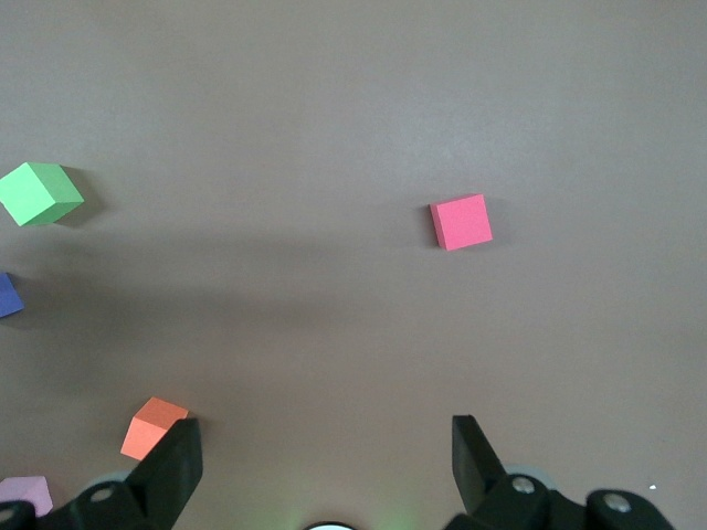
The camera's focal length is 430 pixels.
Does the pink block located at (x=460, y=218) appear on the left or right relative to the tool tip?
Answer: Right!
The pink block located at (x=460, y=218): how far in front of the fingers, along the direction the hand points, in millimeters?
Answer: About 388 millimeters.
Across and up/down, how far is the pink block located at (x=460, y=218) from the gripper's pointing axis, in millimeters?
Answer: 146 millimeters to the right, 77 millimeters up.
